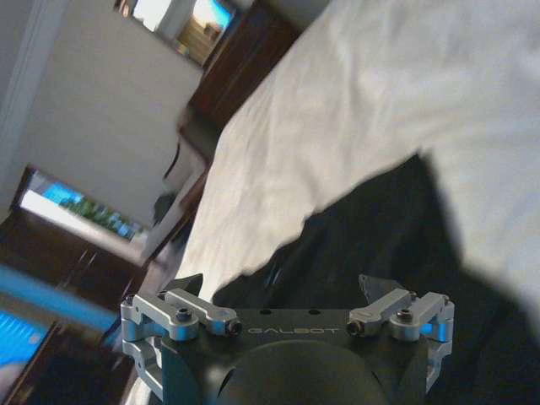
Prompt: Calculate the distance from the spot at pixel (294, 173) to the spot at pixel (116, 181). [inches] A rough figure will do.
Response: About 157 in.

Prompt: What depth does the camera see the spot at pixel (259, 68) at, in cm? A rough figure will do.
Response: Maybe 286 cm.

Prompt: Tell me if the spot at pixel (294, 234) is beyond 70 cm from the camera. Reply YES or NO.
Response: NO

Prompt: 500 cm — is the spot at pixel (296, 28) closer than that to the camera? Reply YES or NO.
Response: YES

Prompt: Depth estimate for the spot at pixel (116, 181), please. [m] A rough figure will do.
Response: 4.12 m.

